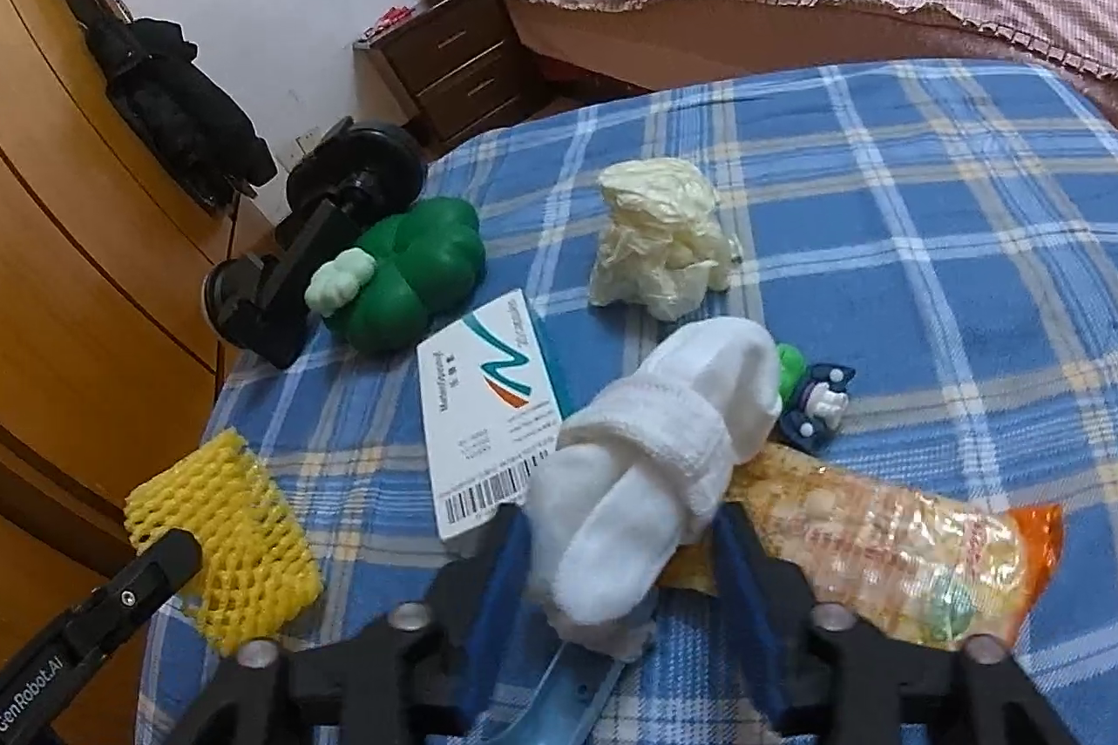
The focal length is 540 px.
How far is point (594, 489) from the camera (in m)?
0.110
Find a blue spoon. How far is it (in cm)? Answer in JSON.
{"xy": [528, 744], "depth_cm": 11.6}
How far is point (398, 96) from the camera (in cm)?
153.3
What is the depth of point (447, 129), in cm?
149.4
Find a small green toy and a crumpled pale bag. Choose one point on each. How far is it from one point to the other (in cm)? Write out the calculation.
Small green toy: at (807, 391), depth ≈ 14.6 cm
Crumpled pale bag: at (663, 239), depth ≈ 17.5 cm
Offset in the image plane ≈ 6.4 cm
Depth offset = 17.5 - 14.6 = 2.9 cm
Total distance = sqrt(offset in the image plane^2 + depth offset^2) = sqrt(6.4^2 + 2.9^2) = 7.0 cm
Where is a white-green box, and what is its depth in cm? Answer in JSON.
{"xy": [489, 413], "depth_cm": 17.0}
